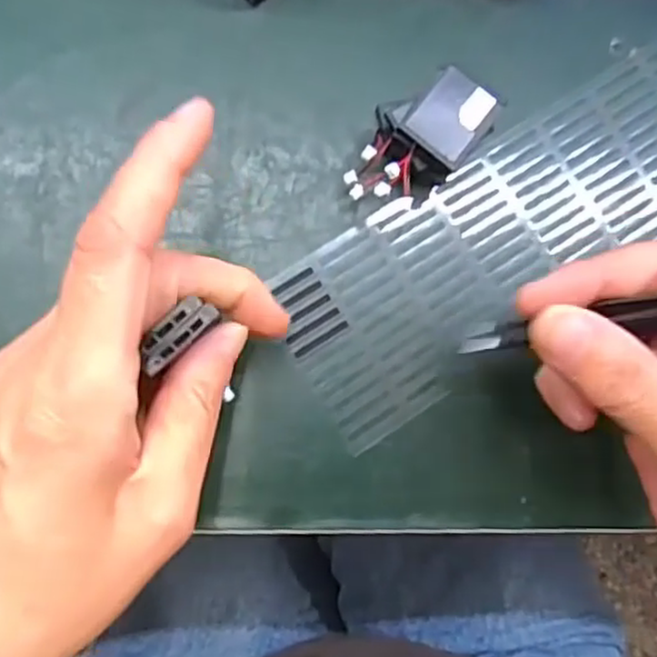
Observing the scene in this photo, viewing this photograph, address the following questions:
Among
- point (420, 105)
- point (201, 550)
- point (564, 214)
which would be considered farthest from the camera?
point (201, 550)

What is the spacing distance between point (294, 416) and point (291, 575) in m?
0.215

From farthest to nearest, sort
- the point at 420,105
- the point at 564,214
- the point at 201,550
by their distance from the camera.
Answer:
the point at 201,550
the point at 564,214
the point at 420,105

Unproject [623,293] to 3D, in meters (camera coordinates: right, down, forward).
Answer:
(0.086, -0.010, 0.213)

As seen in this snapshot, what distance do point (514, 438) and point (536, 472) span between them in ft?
0.050

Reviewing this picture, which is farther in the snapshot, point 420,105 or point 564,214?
point 564,214

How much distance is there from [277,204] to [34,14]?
0.367 feet

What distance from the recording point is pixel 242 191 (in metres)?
0.269

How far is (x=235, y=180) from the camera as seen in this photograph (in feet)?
0.882

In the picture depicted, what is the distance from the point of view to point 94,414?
171 millimetres

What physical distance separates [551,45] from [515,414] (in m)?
0.147

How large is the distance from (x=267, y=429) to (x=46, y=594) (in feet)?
0.332

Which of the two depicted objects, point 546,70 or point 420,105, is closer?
point 420,105

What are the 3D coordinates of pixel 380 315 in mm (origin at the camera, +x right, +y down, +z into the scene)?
(19, -5, 272)

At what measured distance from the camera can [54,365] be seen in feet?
0.562

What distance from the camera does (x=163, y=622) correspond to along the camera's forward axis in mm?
427

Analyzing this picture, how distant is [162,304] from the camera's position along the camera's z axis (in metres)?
0.199

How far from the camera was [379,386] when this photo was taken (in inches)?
10.64

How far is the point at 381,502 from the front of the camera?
0.267 meters

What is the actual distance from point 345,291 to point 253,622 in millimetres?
246

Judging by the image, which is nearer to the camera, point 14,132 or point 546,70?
point 14,132

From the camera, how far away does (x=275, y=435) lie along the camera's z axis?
10.28 inches

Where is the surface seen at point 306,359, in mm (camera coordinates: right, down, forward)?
(-8, 11, 266)
